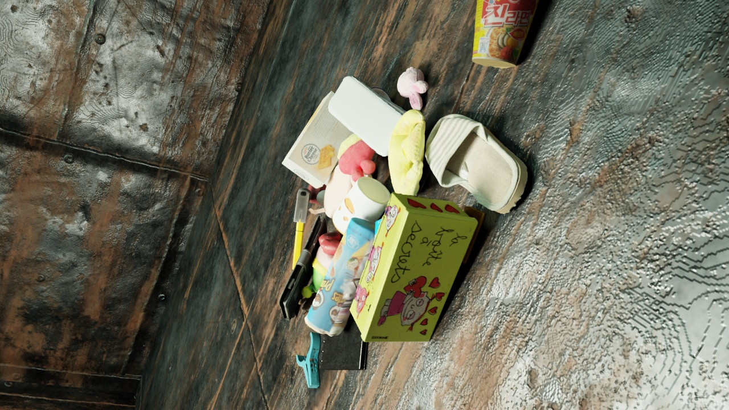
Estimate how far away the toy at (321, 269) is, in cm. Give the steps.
Edges: (332, 232), (304, 298)
True size ≈ 15.2 cm
Size in pixels = √((332 - 304)² + (298 - 232)²) = 72 px
Focal length ≈ 520 px
Depth = focal length × true size / size in pixels = 520 × 15.2 / 72 = 109.8 cm
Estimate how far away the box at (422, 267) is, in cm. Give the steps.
Edges: (438, 199), (380, 341)
True size ≈ 23.1 cm
Size in pixels = √((438 - 380)² + (341 - 199)²) = 153 px
Depth = focal length × true size / size in pixels = 520 × 23.1 / 153 = 78.5 cm
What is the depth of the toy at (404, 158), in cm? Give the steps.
Edges: (409, 110), (403, 194)
True size ≈ 15.4 cm
Size in pixels = √((409 - 403)² + (194 - 110)²) = 84 px
Depth = focal length × true size / size in pixels = 520 × 15.4 / 84 = 95.3 cm
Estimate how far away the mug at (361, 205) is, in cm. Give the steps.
Edges: (379, 181), (343, 234)
True size ≈ 13.0 cm
Size in pixels = √((379 - 343)² + (234 - 181)²) = 64 px
Depth = focal length × true size / size in pixels = 520 × 13.0 / 64 = 105.6 cm
